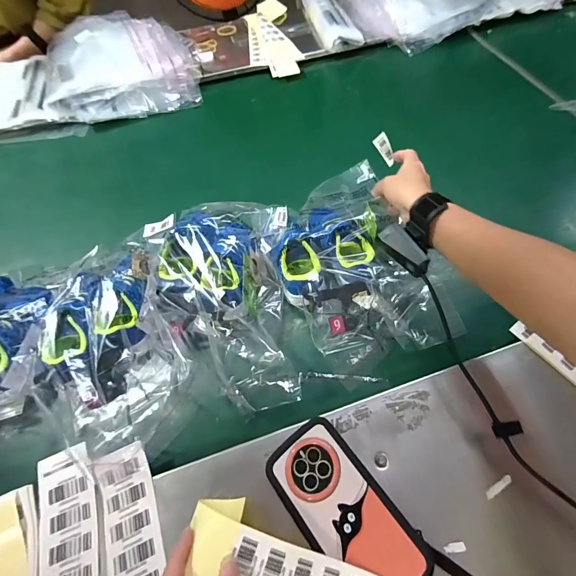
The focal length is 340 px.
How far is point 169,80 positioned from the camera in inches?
30.17

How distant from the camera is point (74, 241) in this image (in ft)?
2.079

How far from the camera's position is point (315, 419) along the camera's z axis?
38.6cm

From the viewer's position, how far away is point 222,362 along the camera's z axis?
448 millimetres

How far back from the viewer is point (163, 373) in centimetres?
47.4

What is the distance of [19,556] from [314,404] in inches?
12.38

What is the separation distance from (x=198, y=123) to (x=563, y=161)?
761 millimetres

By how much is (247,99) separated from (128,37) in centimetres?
28.3

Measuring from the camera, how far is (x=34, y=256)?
624 millimetres

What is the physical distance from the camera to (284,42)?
0.803 meters

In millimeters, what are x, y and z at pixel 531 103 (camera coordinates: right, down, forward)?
(519, -393, 669)

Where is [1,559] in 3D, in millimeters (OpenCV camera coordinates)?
(-269, 255, 370)

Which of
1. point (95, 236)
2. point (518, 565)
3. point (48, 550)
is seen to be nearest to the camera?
point (48, 550)

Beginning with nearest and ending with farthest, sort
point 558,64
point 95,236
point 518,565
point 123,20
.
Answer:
point 518,565 < point 95,236 < point 123,20 < point 558,64

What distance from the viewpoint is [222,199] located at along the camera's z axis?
2.754 feet

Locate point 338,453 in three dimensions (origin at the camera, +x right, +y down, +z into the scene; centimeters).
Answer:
(5.4, 16.9, 36.3)

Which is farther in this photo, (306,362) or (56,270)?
(56,270)

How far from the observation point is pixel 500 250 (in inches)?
12.73

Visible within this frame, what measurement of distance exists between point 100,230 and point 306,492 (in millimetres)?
562

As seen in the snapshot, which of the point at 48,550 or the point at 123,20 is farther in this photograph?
the point at 123,20

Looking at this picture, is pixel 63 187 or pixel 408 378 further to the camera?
pixel 63 187

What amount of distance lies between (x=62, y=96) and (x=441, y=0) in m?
0.929
